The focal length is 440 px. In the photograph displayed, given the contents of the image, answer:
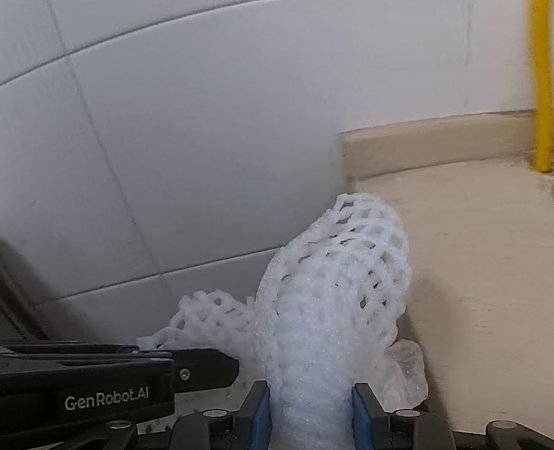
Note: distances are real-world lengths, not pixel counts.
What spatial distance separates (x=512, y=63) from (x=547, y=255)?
183mm

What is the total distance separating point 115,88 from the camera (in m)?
0.33

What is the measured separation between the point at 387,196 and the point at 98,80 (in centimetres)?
25.4

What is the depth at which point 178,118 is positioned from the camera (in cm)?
35.6

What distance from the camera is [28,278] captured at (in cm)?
42.8

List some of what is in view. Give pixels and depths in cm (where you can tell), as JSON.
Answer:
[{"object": "beige counter", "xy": [494, 294], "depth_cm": 26.5}, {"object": "yellow pipe", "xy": [542, 37], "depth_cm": 31.0}, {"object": "larger white foam net", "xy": [339, 281]}]

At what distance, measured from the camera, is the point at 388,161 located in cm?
38.2

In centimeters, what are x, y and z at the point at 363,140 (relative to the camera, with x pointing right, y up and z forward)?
(7.2, 7.3, 37.0)

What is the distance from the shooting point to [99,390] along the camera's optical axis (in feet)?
0.36

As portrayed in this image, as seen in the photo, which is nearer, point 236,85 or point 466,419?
point 466,419

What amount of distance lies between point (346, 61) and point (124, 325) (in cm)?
36.9

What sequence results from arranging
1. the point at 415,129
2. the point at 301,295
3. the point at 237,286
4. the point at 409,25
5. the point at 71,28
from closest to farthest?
the point at 301,295 → the point at 71,28 → the point at 409,25 → the point at 415,129 → the point at 237,286

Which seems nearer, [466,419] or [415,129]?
[466,419]

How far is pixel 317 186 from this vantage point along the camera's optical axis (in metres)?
0.41

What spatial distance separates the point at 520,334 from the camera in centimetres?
23.7

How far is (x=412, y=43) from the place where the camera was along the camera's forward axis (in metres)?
0.34

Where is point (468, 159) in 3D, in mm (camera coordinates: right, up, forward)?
(176, 66, 387)

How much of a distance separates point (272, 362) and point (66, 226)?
1.119ft
